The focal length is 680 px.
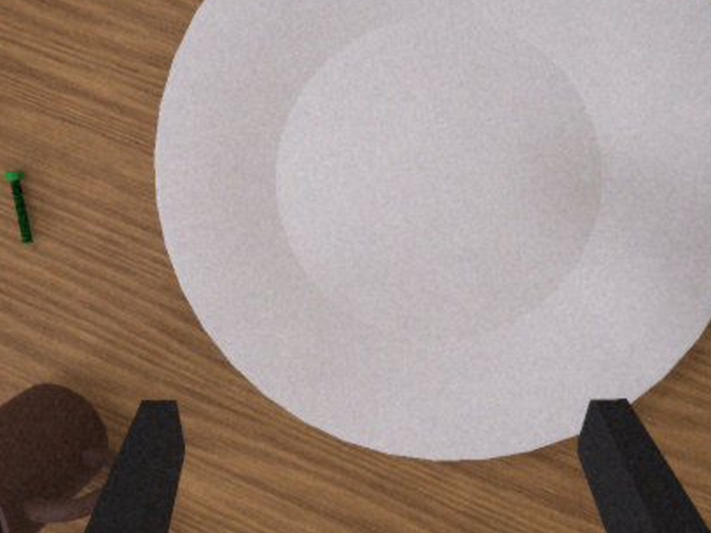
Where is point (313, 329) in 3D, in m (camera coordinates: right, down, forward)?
(-0.021, 0.031, 0.337)

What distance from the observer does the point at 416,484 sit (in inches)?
14.06

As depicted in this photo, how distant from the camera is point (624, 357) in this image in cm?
30.2

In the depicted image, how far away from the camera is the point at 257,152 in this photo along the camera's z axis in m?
0.322

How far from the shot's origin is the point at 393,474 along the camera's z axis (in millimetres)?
358

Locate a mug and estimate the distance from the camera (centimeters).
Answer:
[14, 474], 32.0 centimeters

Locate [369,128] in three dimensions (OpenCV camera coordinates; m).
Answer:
(0.006, -0.064, 0.312)

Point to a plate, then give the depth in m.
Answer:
(455, 184), 0.311 m

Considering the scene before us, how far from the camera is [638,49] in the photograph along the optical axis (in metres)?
0.275

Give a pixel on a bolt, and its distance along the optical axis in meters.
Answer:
(20, 205), 0.356 meters

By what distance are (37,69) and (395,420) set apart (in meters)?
0.254

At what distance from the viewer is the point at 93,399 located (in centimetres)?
38.5

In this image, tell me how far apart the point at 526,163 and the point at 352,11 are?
0.102 metres

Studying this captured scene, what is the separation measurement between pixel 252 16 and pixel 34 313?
21.0 cm

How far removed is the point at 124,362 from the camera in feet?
1.228

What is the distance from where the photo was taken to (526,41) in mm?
290
